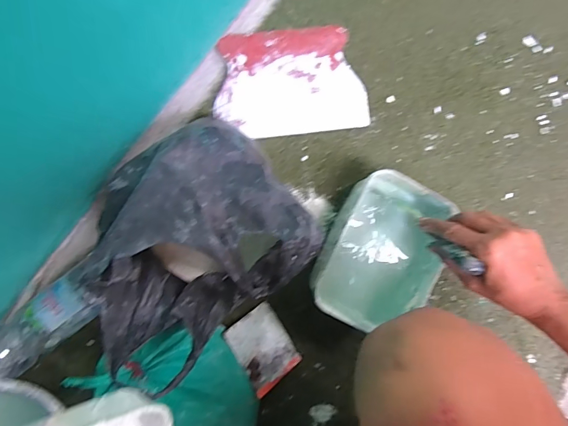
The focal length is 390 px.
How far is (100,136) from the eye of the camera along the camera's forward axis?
17.66 inches

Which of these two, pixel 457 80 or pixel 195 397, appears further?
pixel 457 80

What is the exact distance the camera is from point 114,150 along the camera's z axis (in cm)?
47.9

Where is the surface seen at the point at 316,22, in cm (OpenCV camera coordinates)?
(4.6, -27.1, 55.5)

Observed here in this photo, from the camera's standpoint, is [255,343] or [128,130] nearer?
[128,130]

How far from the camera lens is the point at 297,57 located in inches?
21.84

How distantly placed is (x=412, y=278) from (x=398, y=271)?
21 millimetres

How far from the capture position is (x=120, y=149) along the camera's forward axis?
1.617 feet

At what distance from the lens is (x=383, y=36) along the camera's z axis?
22.65 inches

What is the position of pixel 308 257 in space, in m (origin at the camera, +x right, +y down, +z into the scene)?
(0.027, 0.049, 0.429)

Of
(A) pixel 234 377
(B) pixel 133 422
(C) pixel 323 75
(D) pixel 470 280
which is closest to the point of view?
(B) pixel 133 422

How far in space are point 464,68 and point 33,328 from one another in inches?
26.97

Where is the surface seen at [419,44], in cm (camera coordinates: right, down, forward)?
(20.1, -25.1, 58.2)

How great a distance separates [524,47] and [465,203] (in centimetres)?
25.6

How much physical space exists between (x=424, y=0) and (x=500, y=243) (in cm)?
40.0

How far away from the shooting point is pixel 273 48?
1.810 ft

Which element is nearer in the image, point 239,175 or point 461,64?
point 239,175

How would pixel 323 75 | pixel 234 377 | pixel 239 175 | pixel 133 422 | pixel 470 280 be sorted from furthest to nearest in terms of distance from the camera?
pixel 323 75, pixel 234 377, pixel 239 175, pixel 470 280, pixel 133 422

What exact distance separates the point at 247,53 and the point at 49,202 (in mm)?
319

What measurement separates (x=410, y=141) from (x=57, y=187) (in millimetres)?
465

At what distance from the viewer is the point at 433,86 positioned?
584 mm

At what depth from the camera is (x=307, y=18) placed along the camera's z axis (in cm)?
55.4

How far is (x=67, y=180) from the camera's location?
16.82 inches
